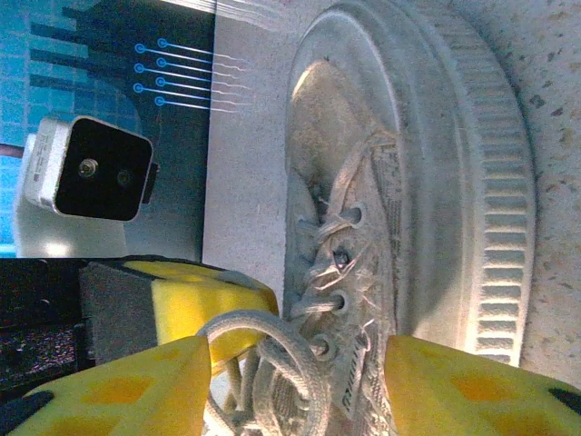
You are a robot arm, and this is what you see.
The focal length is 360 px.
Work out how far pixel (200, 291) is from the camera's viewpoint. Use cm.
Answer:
About 11.5 centimetres from the camera.
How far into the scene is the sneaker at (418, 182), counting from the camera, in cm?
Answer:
Looks like 9.9 centimetres.
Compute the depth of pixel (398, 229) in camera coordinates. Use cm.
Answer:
Roughly 10.1 centimetres from the viewpoint.
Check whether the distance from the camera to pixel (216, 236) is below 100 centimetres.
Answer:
Yep
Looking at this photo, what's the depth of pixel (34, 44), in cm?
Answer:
60.8 centimetres.
